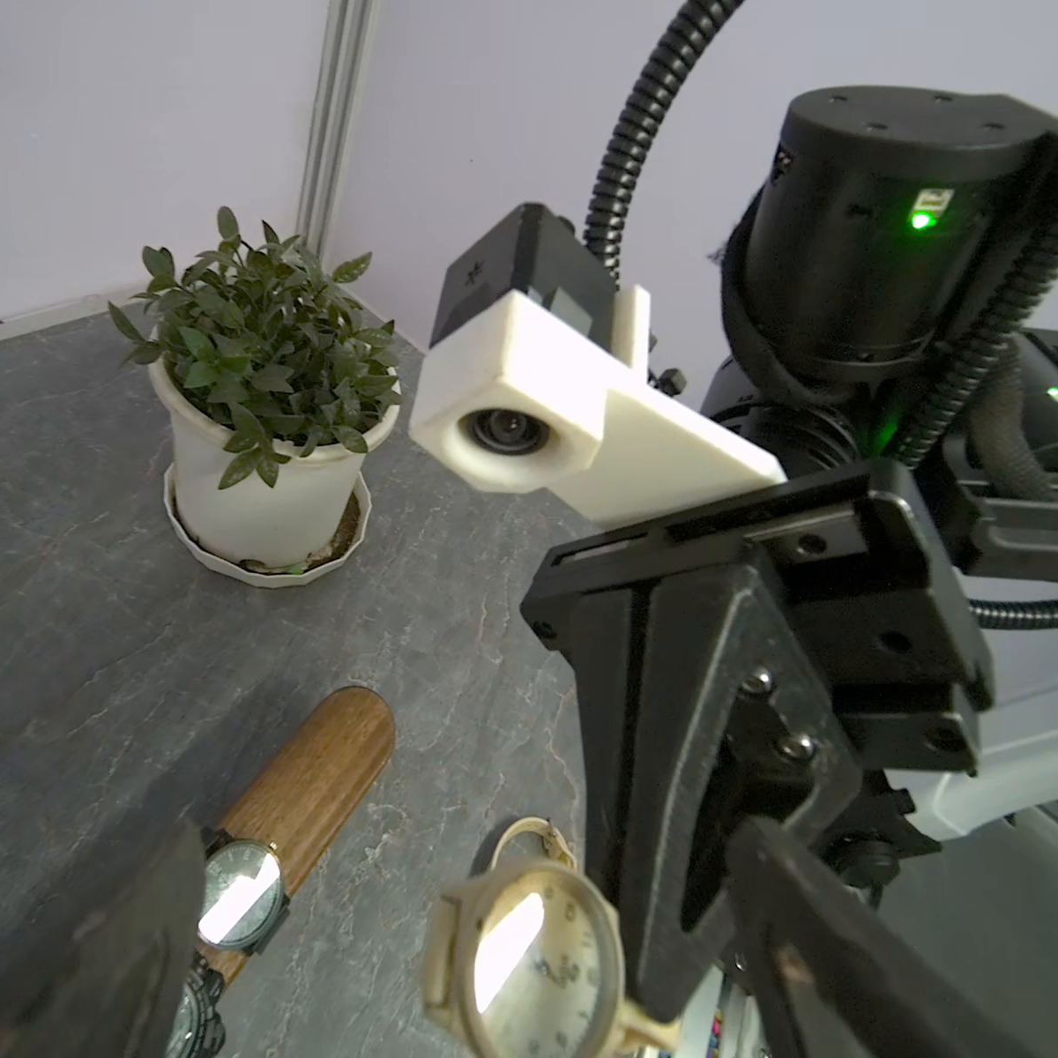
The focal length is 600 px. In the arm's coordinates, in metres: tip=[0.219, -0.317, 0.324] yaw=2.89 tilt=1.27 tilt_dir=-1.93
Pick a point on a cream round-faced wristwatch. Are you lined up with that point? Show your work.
Cream round-faced wristwatch: at (532, 958)
Where the gripper would land if it went straight down: below the image
Offset right in the image ≈ 0.013 m
Offset up in the image ≈ -0.012 m (as if seen from straight overhead; perspective puts the point's pixel above the landing spot)
Image right, in the arm's axes = (cos(yaw), sin(yaw)) = (cos(2.89), sin(2.89)) = (-0.969, 0.249)
Image up, in the arm's axes = (-sin(yaw), cos(yaw)) = (-0.249, -0.969)
Move = offset right × image right + offset up × image up = 0.013 × (-0.969, 0.249) + (-0.012) × (-0.249, -0.969) = (-0.010, 0.015) m
Goal = tip + move = (0.219, -0.317) + (-0.010, 0.015) = (0.209, -0.302) m
Length of the move = √((-0.010)² + 0.015²) = 0.018 m
Lined up (within 0.02 m)? 0.018 < 0.02, so yes
